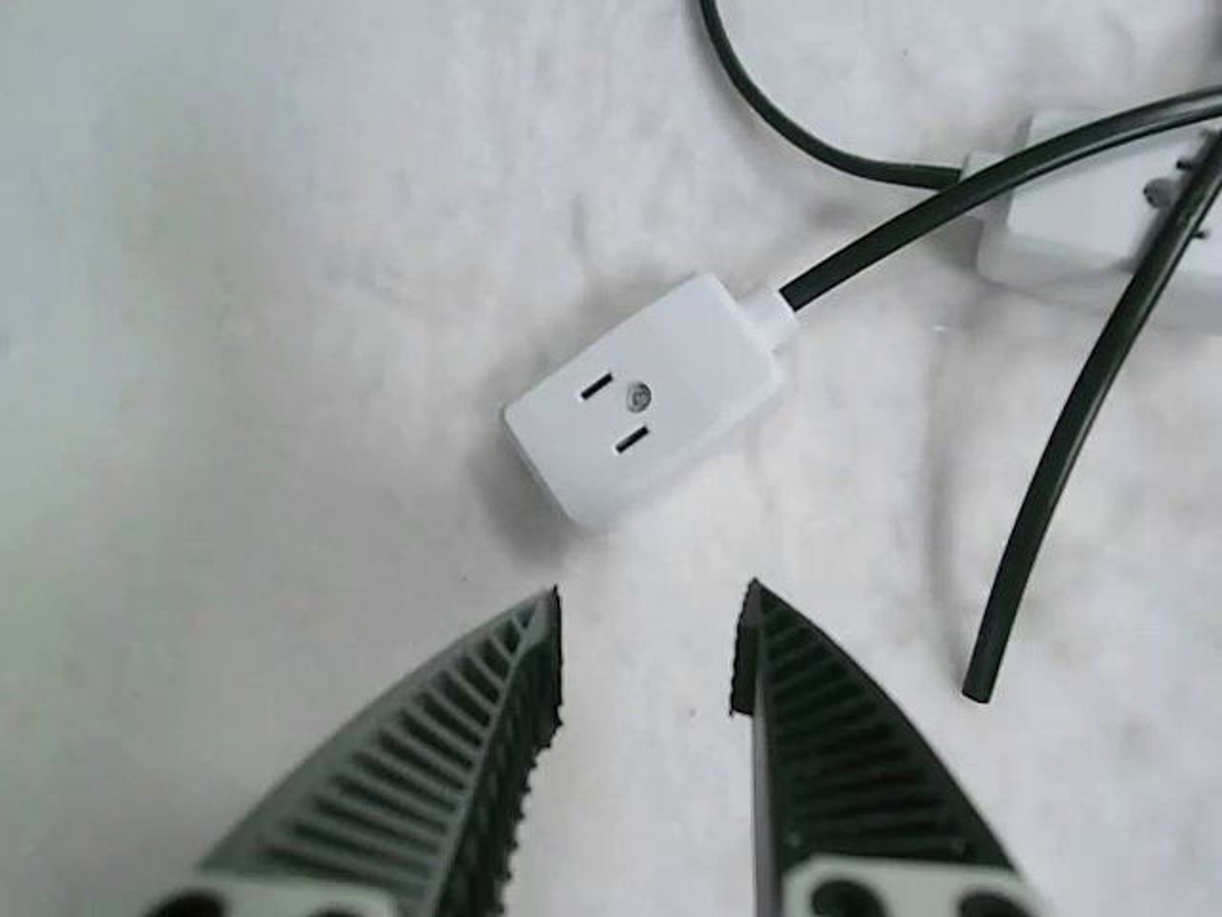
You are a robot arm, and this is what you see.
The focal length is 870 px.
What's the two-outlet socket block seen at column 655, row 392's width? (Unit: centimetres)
My estimate is 2.5 cm.
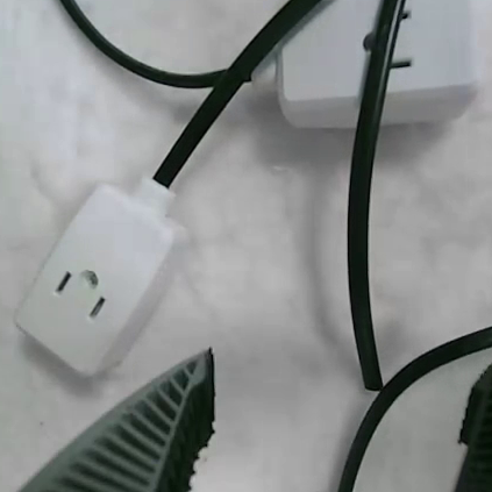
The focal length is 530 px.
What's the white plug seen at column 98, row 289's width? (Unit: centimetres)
My estimate is 2.8 cm.
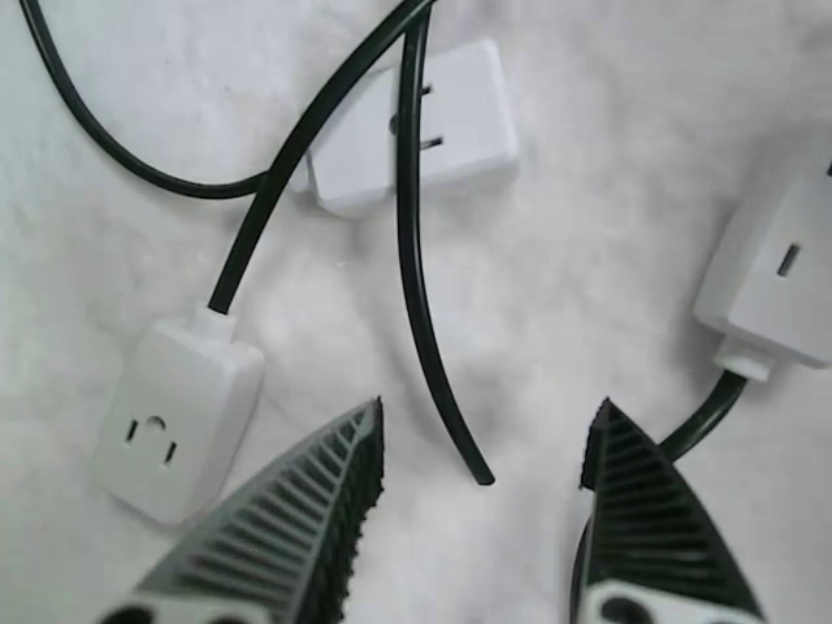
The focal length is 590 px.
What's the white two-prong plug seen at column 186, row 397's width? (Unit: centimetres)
My estimate is 2.9 cm.
